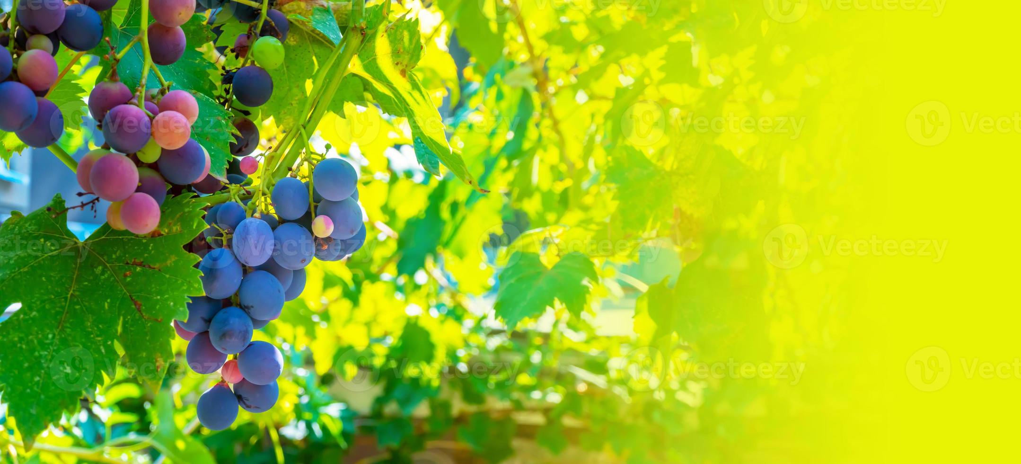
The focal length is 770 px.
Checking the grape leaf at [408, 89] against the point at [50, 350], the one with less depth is the point at [50, 350].
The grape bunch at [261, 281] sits 0.309 m from the camera.
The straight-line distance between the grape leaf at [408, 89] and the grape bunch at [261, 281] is 0.103 m.
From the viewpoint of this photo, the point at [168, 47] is 0.297 m away.
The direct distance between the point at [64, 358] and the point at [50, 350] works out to 0.005 m.
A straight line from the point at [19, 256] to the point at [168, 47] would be 0.101 m long.
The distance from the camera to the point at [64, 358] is 0.288 m.
